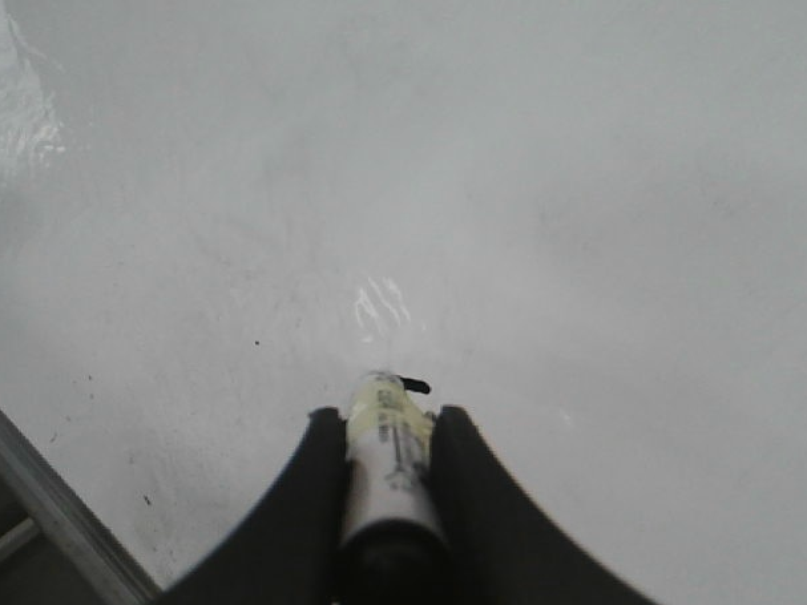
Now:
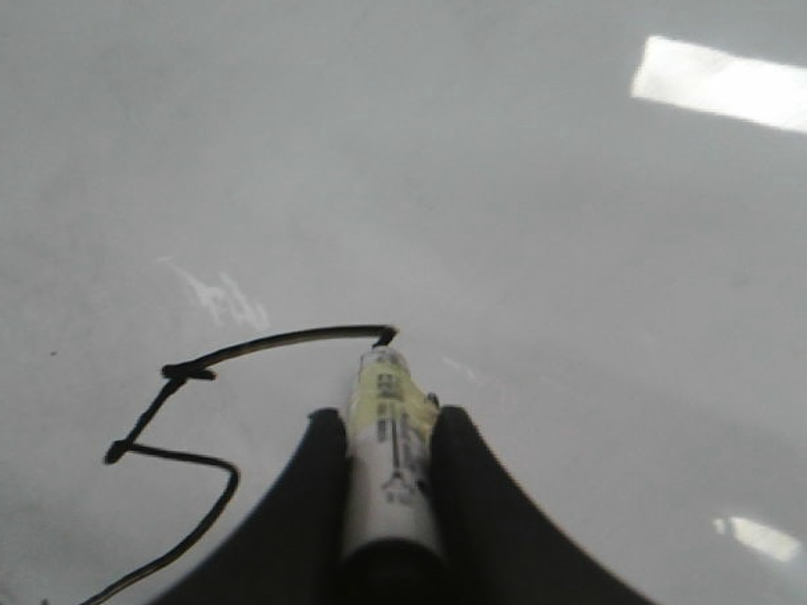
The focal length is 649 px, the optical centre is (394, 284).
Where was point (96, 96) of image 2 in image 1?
[329, 74]
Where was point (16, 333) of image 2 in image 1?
[221, 316]
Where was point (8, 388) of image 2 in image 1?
[207, 373]
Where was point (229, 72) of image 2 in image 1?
[481, 50]
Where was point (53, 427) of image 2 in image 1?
[248, 421]
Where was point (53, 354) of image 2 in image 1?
[257, 343]
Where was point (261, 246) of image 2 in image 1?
[500, 250]
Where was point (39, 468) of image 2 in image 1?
[229, 463]
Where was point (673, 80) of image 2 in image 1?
out of view
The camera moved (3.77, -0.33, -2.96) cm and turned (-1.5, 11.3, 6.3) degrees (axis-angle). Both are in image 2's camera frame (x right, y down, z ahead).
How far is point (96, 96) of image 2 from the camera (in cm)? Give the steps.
Same point in image 1: (329, 74)
Lens distortion: small
With the camera's turn undone = (329, 74) rotated by (1.5, -11.3, -6.3) degrees = (169, 61)
Shift in x = 169 - 96 = 73 px
Pixels from centre = 169 - 394 = -225 px
Depth = (focal length · move right - pixels from centre · move ahead) / shift = (649 · 3.77 - (-225) · (-2.96)) / 73 = (2446.73 - 666) / 73 = 1780.73 / 73 = 24.4 cm
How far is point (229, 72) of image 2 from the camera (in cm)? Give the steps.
Same point in image 1: (481, 50)
Lens distortion: small
With the camera's turn undone = (481, 50) rotated by (1.5, -11.3, -6.3) degrees = (326, 30)
Shift in x = 326 - 229 = 97 px
Pixels from centre = 326 - 394 = -68 px
Depth = (focal length · move right - pixels from centre · move ahead) / shift = (649 · 3.77 - (-68) · (-2.96)) / 97 = (2446.73 - 201.28) / 97 = 2245.45 / 97 = 23.1 cm
